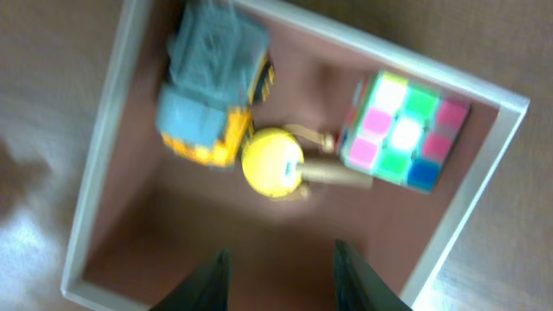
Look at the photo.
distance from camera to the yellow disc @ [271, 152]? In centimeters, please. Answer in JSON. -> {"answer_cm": 22.2}
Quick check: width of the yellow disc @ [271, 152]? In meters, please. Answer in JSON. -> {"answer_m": 0.044}
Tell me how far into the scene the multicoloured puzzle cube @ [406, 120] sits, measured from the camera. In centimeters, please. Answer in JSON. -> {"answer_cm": 16.4}
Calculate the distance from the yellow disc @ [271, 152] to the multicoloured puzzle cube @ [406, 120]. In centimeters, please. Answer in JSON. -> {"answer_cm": 10.0}
